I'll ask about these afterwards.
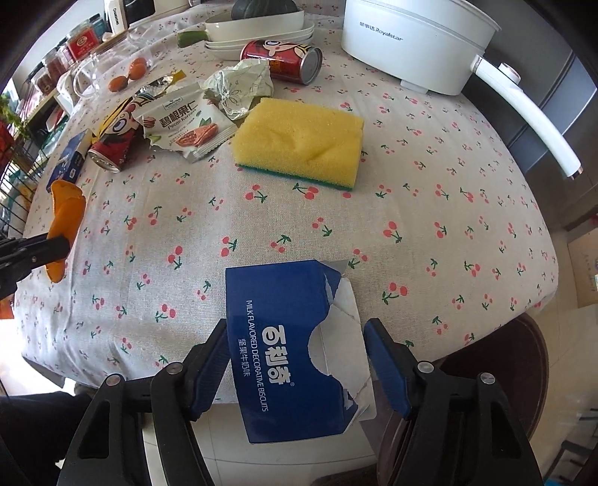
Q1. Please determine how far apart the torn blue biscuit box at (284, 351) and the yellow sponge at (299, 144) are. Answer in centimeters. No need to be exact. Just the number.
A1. 12

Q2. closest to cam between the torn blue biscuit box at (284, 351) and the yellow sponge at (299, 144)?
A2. torn blue biscuit box

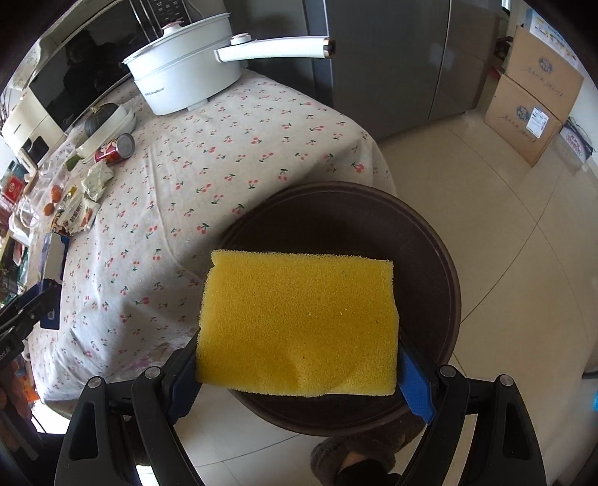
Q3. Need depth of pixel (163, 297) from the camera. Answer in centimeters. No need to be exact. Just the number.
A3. 23

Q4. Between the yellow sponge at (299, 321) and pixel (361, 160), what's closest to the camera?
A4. yellow sponge at (299, 321)

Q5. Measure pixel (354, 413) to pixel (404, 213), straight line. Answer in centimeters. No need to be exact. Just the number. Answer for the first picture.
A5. 14

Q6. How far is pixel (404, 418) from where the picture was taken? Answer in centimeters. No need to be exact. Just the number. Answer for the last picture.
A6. 33

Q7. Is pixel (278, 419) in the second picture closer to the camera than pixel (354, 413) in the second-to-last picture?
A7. No.

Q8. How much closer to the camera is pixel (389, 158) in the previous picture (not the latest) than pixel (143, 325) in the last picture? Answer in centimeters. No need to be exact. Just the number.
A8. 6

